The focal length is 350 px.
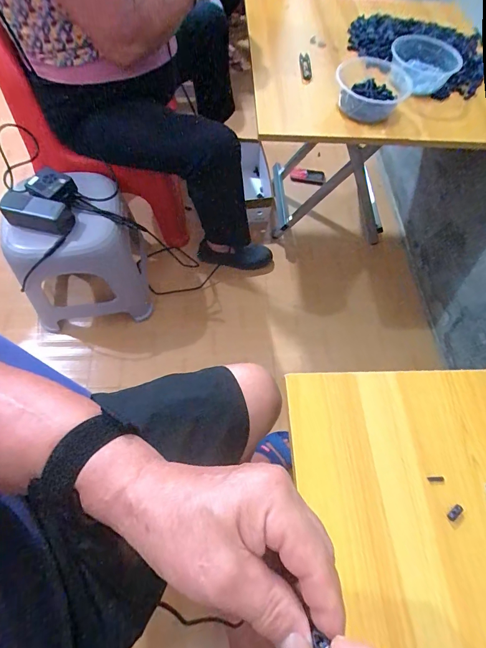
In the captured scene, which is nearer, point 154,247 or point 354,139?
point 354,139

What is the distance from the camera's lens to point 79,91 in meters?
0.833

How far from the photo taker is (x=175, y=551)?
0.174 meters

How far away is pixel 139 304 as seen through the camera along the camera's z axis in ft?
3.402

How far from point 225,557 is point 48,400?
149 mm

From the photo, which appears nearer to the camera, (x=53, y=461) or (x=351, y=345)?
(x=53, y=461)

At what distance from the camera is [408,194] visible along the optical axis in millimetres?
1205

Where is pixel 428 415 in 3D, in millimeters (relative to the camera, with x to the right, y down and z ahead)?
(228, 112, 431)

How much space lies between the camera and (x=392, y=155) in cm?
121.4

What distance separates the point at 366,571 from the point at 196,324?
0.805 meters

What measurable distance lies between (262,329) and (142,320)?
0.365 metres

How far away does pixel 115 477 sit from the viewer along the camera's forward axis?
0.659 feet

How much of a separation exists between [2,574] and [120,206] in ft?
2.657

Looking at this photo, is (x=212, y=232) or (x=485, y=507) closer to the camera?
(x=485, y=507)

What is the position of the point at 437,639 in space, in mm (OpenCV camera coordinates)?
(182, 294, 328)

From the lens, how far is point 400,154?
117.3cm

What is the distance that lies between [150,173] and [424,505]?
3.202 feet

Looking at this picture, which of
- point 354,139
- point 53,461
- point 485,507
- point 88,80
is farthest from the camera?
point 88,80

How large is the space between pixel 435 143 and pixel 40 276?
89.7 centimetres

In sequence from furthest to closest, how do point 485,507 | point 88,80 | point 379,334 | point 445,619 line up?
1. point 379,334
2. point 88,80
3. point 485,507
4. point 445,619

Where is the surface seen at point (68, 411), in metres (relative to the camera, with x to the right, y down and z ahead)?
(-0.113, 0.057, 0.228)

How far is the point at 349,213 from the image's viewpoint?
1.281 meters

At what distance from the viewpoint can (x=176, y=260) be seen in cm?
114.2
